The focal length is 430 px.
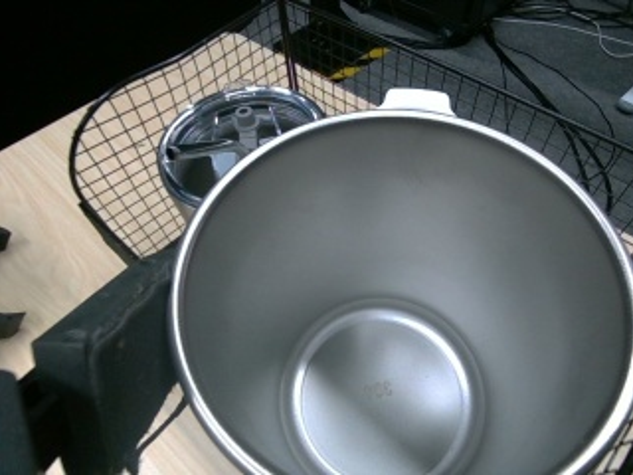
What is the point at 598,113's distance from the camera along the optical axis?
139.1 cm

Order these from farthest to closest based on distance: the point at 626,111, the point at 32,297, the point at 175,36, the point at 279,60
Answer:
the point at 626,111, the point at 175,36, the point at 279,60, the point at 32,297

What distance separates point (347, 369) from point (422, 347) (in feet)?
0.067

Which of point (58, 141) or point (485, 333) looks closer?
point (485, 333)

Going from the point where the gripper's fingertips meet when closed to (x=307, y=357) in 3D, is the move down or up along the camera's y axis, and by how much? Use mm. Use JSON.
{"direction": "down", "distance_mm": 25}

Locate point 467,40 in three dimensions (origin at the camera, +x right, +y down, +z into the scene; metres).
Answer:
(0.606, -0.787, 1.664)

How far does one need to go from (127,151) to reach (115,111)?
7.8 cm

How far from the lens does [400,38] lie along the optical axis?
1669mm

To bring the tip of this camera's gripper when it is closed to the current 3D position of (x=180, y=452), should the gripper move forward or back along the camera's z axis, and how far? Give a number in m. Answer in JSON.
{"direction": "forward", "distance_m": 0.191}

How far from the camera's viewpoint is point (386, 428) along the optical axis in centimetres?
10.2

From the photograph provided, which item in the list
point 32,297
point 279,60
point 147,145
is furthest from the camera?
point 279,60

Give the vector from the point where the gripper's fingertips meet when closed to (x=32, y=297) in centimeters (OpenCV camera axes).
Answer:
(-25.8, 4.5, 27.4)

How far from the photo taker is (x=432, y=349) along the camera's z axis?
0.110 metres

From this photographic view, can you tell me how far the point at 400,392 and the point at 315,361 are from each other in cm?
2.3

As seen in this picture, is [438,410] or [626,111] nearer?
[438,410]

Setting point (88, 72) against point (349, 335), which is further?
point (88, 72)

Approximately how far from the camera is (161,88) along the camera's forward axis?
0.546 metres

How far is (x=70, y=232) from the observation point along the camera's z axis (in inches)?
16.62

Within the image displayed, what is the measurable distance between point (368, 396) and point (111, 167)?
441 mm

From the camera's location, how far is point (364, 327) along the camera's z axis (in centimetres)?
11.6

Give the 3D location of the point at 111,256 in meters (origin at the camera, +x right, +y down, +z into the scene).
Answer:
(-0.183, 0.017, 0.403)

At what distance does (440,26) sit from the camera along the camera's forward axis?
1631mm

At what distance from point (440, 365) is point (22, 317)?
0.365m

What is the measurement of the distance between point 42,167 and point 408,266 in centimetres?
48.5

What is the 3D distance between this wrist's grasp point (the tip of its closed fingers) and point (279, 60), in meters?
0.512

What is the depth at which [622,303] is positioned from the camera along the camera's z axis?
0.230 ft

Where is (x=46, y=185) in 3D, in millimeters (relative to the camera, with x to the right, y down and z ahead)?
(-272, -53, 459)
